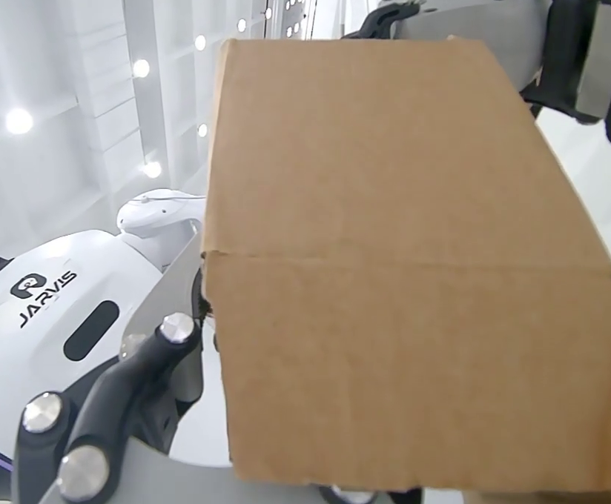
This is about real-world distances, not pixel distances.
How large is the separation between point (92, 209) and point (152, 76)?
6.035 feet

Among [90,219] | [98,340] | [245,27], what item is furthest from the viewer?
[245,27]

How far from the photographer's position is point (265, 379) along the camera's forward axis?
57 mm

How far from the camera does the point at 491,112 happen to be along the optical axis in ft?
0.286

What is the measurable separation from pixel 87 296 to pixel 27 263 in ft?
0.287

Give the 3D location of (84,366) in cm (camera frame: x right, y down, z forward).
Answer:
(-20.0, 10.6, 29.8)

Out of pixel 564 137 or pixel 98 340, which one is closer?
pixel 98 340

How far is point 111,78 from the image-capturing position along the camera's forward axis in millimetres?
3673

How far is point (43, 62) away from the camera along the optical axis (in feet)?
10.332

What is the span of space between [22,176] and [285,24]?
4.583 metres

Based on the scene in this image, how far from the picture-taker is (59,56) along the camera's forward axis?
10.746ft

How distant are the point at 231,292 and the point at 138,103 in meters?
5.019

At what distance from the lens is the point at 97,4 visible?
10.662ft

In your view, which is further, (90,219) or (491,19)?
(90,219)

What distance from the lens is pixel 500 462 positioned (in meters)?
0.058

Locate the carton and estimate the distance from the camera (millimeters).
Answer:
(401,267), 64 millimeters

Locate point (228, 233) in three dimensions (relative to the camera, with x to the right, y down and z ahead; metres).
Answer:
(-0.014, -0.004, 0.064)

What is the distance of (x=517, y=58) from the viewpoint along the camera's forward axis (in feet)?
0.470
